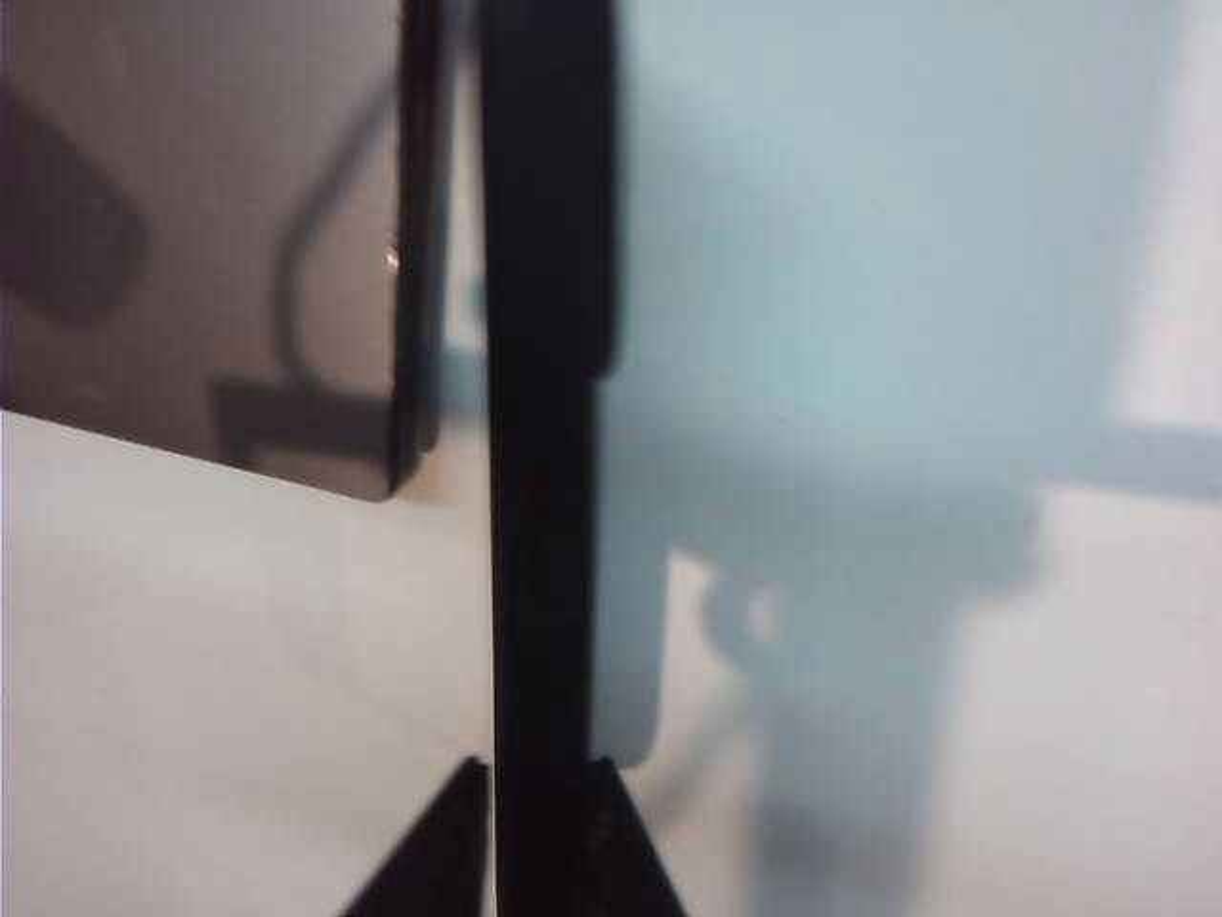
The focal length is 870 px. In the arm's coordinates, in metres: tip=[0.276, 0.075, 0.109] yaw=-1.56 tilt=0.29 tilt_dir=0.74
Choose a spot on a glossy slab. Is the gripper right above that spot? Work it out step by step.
Glossy slab: pixel (212, 230)
Where the gripper would land: (660, 520)
Error right in the picture ~ -0.072 m
Error up in the picture ~ 0.054 m
Picture right, in the arm's axes = (cos(yaw), sin(yaw)) = (cos(-1.56), sin(-1.56)) = (0.011, -1.000)
Picture up, in the arm's axes = (-sin(yaw), cos(yaw)) = (1.000, 0.011)
Move = error right * picture right + error up * picture up = -0.072 * (0.011, -1.000) + 0.054 * (1.000, 0.011) = (0.053, 0.073) m
Goal = tip + move = (0.276, 0.075) + (0.053, 0.073) = (0.329, 0.148) m
Distance to move = sqrt(0.053**2 + 0.073**2) = 0.090 m
Lined up (within 0.02 m)? 0.090 >= 0.02, so no
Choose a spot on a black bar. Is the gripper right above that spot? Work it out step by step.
Black bar: pixel (545, 383)
Where the gripper would land: (660, 520)
Error right in the picture ~ -0.022 m
Error up in the picture ~ 0.027 m
Picture right, in the arm's axes = (cos(yaw), sin(yaw)) = (cos(-1.56), sin(-1.56)) = (0.011, -1.000)
Picture up, in the arm's axes = (-sin(yaw), cos(yaw)) = (1.000, 0.011)
Move = error right * picture right + error up * picture up = -0.022 * (0.011, -1.000) + 0.027 * (1.000, 0.011) = (0.027, 0.022) m
Goal = tip + move = (0.276, 0.075) + (0.027, 0.022) = (0.303, 0.097) m
Distance to move = sqrt(0.027**2 + 0.022**2) = 0.035 m
Lined up (within 0.02 m)? 0.035 >= 0.02, so no
